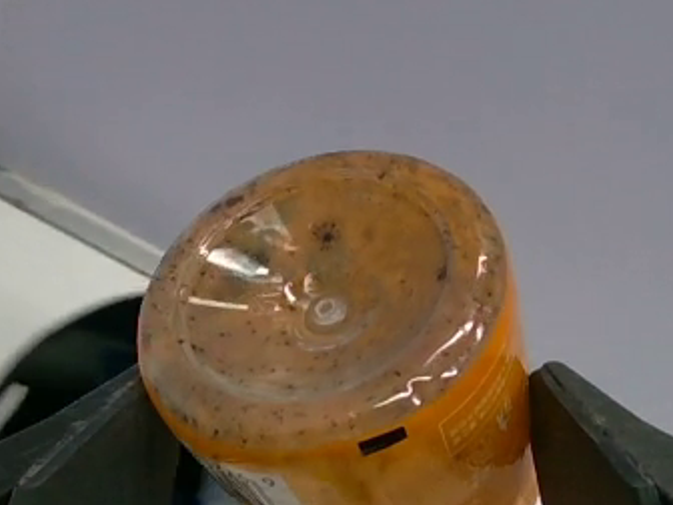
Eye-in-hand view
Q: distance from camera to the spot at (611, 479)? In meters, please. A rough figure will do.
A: 0.09 meters
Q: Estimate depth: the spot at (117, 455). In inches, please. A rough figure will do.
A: 5 inches
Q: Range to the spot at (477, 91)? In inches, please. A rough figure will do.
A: 22 inches
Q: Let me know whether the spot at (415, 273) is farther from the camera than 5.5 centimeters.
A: yes
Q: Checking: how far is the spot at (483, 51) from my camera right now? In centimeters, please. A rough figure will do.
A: 54 centimeters
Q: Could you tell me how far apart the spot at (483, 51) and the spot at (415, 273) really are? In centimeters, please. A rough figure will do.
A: 46 centimeters
